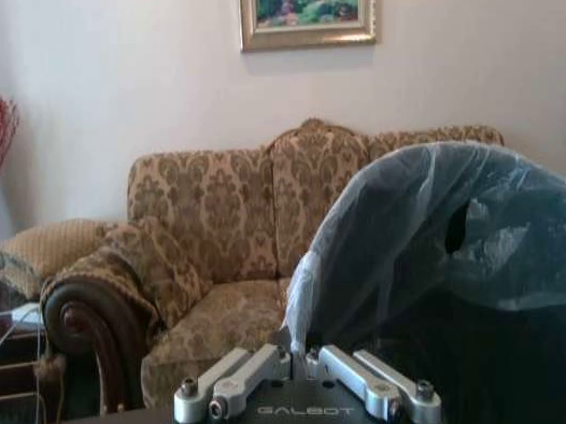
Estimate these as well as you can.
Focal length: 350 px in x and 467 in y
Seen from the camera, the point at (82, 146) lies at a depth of 2.0 m.
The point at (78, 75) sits 2.0 m from the camera.
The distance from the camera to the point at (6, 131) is 1.9 m.
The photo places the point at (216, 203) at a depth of 1.8 m.
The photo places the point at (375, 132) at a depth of 2.2 m.
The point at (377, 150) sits 1.9 m from the camera.
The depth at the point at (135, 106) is 2.0 m.
